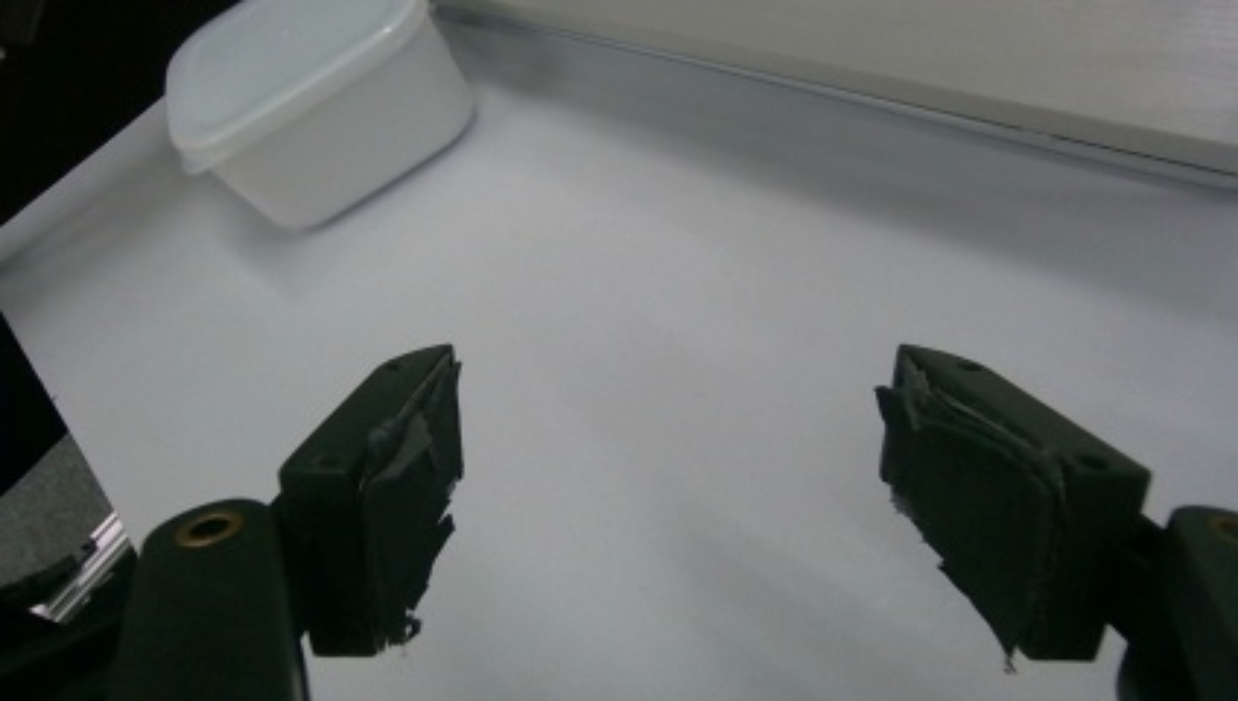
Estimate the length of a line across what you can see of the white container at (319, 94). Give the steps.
True size ≈ 12.1 cm
Edge pixels: (184, 160), (439, 36)
Size in the image = sqrt((439 - 184)^2 + (160 - 36)^2) = 284 px
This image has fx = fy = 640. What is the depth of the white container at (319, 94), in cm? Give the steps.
Depth = focal length * true size / size in the image = 640 * 12.1 / 284 = 27.3 cm
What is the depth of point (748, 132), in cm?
25.3
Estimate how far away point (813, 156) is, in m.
0.237
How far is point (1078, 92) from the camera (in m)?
0.196
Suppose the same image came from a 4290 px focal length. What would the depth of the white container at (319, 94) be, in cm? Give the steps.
Depth = focal length * true size / size in the image = 4290 * 12.1 / 284 = 182.8 cm
